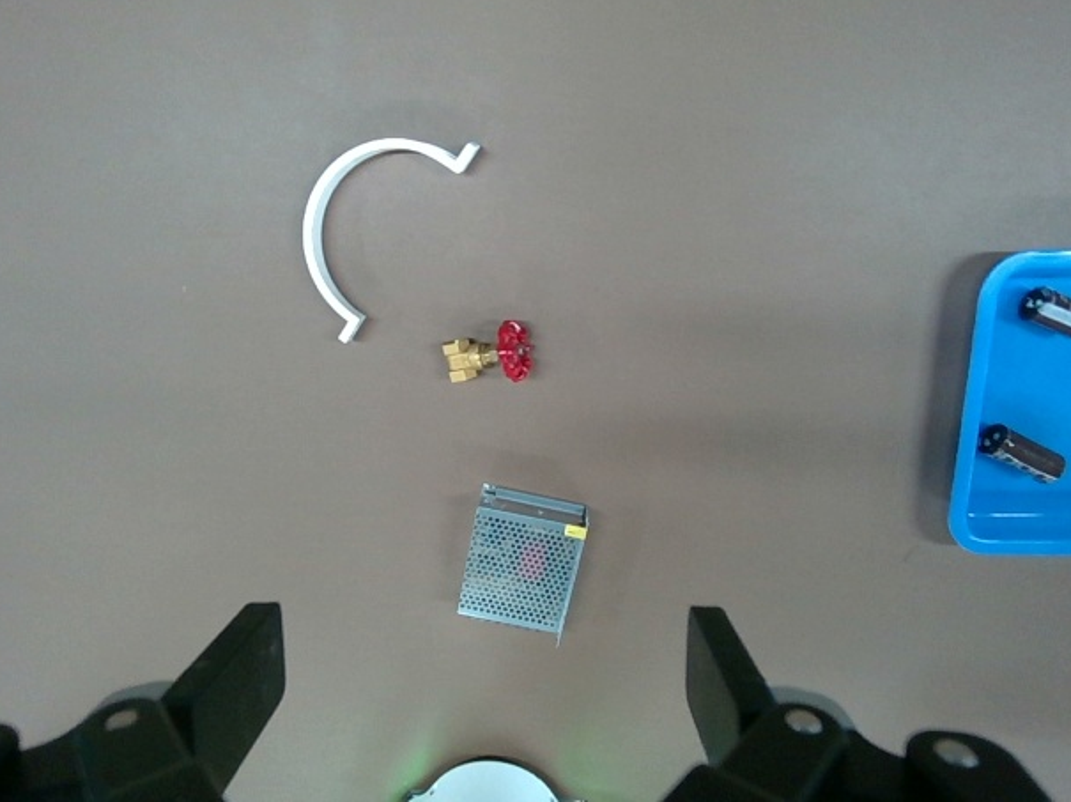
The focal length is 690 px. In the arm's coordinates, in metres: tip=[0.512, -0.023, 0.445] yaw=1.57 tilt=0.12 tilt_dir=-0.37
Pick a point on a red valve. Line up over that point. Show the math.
Red valve: at (516, 360)
Going straight down, the gripper lands at: (537, 354)
Gap right in the picture ≈ -0.017 m
Gap up in the picture ≈ 0.003 m
Picture right, in the arm's axes = (cos(yaw), sin(yaw)) = (cos(1.57), sin(1.57)) = (0.001, 1.000)
Picture up, in the arm's axes = (-sin(yaw), cos(yaw)) = (-1.000, 0.001)
Move = gap right × picture right + gap up × picture up = -0.017 × (0.001, 1.000) + 0.003 × (-1.000, 0.001) = (-0.003, -0.017) m
New position = tip + move = (0.512, -0.023) + (-0.003, -0.017) = (0.509, -0.040) m
Length of the move = √((-0.003)² + (-0.017)²) = 0.017 m
Already lined up (within 0.02 m)? 0.017 < 0.02, so yes
